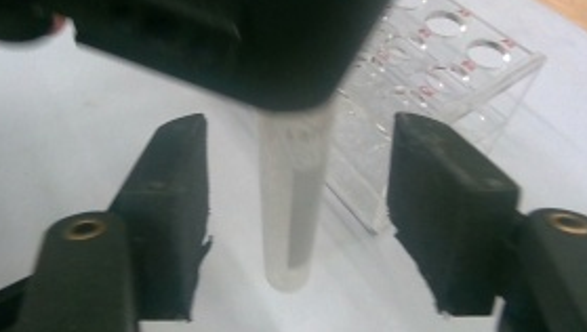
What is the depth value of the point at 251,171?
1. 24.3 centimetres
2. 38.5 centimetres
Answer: 1.
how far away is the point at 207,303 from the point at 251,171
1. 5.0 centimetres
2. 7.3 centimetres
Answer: 2.
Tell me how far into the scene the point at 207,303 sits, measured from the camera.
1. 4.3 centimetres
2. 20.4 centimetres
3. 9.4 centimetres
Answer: 2.
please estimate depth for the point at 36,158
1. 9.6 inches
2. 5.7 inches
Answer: 1.
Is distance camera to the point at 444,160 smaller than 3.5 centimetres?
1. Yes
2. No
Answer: 2.
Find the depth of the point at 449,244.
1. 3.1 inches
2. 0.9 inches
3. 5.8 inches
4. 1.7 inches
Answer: 1.
